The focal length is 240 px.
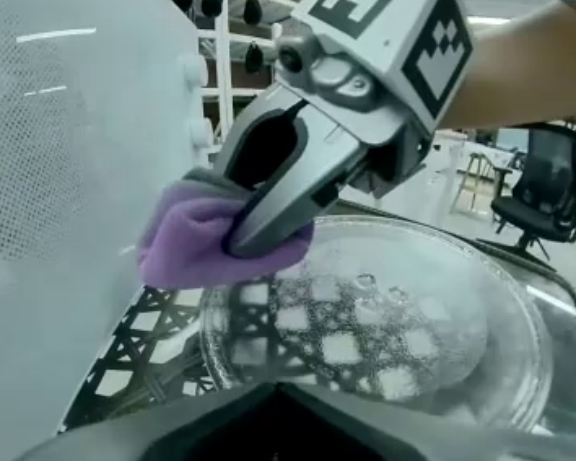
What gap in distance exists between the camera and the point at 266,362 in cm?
14.3

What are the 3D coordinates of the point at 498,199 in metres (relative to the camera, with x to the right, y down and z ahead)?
(1.252, -0.223, 1.235)

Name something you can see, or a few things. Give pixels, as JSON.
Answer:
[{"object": "glass plate", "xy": [425, 329]}]

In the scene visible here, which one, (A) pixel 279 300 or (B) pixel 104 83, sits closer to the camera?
(B) pixel 104 83

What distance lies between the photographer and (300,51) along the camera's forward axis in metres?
0.13

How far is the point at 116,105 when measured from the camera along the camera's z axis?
0.454ft

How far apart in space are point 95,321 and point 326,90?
183 mm

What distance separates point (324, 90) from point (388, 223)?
0.15 meters

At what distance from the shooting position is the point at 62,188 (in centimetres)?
9.7

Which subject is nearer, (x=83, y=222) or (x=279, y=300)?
(x=83, y=222)

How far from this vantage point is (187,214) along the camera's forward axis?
0.12 meters

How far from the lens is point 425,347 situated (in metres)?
0.15

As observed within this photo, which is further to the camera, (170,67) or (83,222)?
(170,67)

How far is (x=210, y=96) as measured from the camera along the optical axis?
1.75 metres

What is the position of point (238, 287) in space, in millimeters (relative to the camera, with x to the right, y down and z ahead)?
(-42, 48, 201)

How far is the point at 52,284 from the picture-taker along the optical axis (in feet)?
0.28

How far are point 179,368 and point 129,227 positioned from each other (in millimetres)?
104

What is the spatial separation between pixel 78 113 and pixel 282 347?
0.618ft
